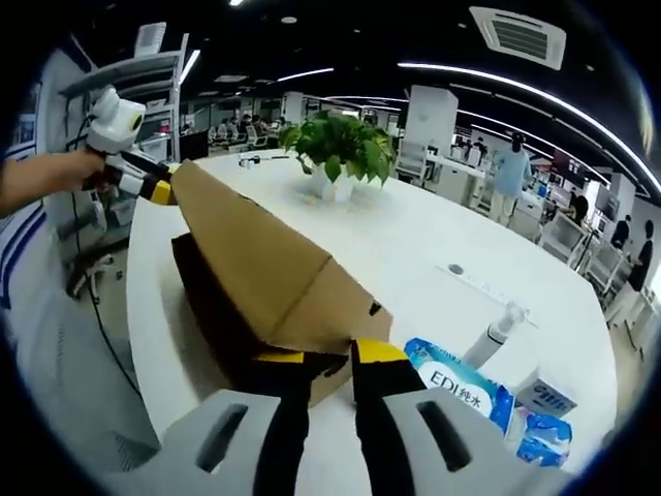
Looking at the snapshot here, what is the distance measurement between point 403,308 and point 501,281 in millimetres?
307

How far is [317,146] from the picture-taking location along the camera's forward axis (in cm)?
57.8

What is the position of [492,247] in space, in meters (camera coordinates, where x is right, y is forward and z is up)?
(0.507, 0.554, -0.010)

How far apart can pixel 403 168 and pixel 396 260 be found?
306.1 cm

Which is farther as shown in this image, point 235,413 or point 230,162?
point 230,162

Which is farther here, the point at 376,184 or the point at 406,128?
the point at 406,128

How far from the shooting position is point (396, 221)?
0.621m

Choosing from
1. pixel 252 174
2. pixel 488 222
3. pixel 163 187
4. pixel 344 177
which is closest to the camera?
pixel 163 187

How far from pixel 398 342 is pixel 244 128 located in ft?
22.328

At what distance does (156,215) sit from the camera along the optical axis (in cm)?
52.5

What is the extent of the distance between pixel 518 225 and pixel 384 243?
263.0 centimetres

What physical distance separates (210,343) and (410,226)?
1.877 ft

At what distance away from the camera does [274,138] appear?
4940mm

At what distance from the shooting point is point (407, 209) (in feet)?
2.363

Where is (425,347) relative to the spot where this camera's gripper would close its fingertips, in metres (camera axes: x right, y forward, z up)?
(0.101, 0.097, -0.070)

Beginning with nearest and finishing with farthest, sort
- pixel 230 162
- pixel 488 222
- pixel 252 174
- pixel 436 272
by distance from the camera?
pixel 436 272 < pixel 488 222 < pixel 252 174 < pixel 230 162

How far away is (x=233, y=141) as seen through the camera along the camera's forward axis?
532.0cm

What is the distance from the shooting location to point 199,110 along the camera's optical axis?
4742 millimetres

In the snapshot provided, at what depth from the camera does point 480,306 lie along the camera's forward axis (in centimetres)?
33.8

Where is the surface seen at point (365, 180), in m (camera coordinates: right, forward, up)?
(0.156, 0.984, 0.300)

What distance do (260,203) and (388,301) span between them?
48.7 centimetres

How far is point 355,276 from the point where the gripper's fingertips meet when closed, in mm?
268

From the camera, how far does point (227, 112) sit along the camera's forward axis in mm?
5242

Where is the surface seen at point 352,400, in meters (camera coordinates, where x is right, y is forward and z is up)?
(0.024, 0.199, -0.176)

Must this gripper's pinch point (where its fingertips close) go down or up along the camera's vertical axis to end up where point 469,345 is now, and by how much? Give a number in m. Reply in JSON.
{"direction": "down", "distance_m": 0.103}

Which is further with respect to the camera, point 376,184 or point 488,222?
point 376,184

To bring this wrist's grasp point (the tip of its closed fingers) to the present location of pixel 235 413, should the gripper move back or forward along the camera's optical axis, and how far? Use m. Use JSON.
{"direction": "back", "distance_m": 0.081}
